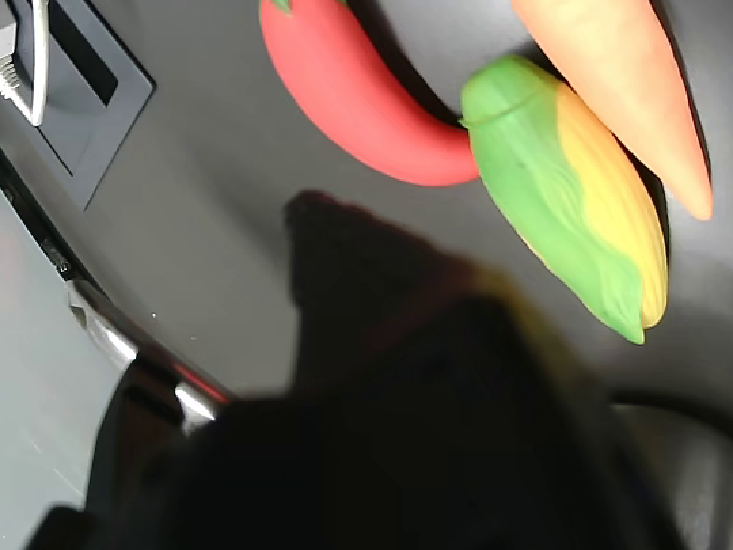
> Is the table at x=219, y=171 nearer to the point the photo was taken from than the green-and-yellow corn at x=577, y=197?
Nope.
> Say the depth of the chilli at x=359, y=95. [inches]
9.0in.
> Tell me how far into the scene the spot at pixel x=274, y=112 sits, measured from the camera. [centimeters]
29.3cm.
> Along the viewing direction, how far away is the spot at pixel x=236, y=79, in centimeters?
29.3cm.
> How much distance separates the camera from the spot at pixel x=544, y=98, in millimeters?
183mm.
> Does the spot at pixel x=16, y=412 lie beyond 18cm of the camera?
Yep.
